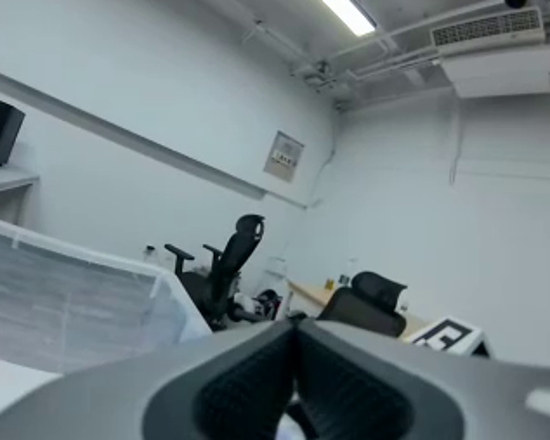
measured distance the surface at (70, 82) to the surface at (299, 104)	2.55 metres
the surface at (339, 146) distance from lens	3.39 metres
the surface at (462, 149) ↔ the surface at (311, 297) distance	1.95 metres
